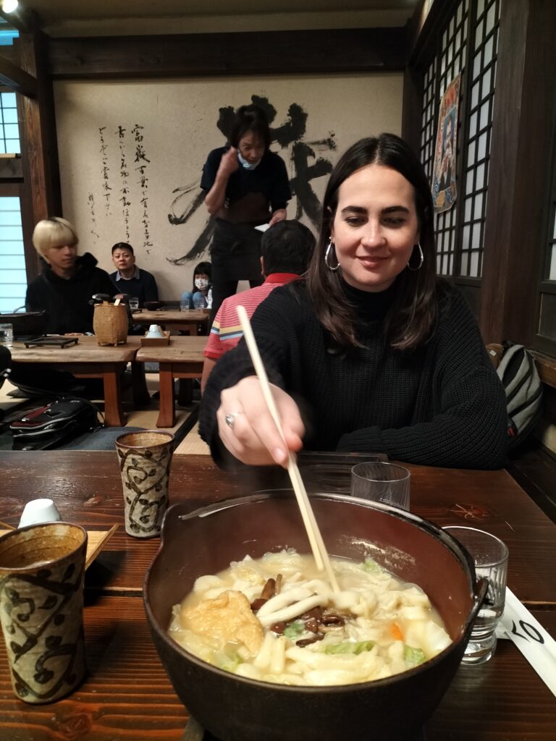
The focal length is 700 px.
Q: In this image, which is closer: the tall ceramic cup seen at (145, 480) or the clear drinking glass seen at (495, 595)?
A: clear drinking glass
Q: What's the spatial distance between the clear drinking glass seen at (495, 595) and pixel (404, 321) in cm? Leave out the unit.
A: 44.9
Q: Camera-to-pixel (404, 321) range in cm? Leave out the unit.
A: 93.8
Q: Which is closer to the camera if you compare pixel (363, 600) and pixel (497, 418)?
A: pixel (363, 600)
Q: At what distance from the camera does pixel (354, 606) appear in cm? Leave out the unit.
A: 56.2
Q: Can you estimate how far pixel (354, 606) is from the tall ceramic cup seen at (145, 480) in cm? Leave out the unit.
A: 23.1
